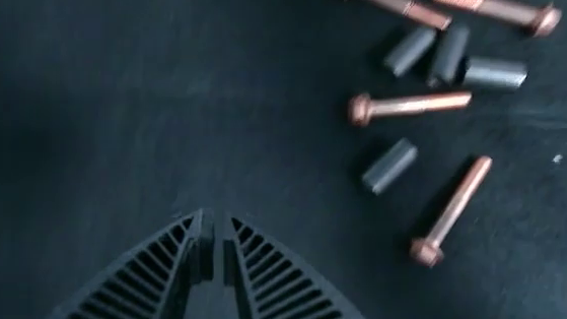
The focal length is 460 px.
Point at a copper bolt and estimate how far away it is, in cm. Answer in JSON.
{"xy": [364, 108], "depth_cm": 27.2}
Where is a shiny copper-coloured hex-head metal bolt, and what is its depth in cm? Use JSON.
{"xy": [425, 249], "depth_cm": 25.7}
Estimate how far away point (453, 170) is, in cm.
27.8
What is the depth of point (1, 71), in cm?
29.3
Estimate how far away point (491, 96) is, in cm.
28.5
